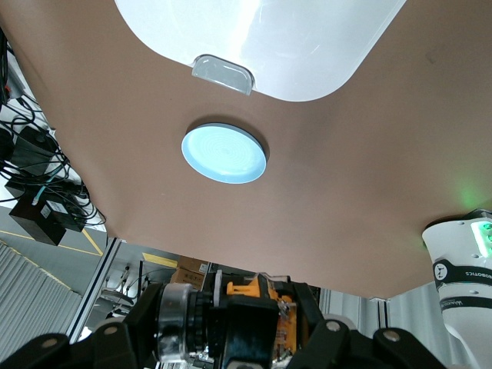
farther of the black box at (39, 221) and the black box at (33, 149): the black box at (39, 221)
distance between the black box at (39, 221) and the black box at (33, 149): 32.5 cm
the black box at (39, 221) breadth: 11.7 cm
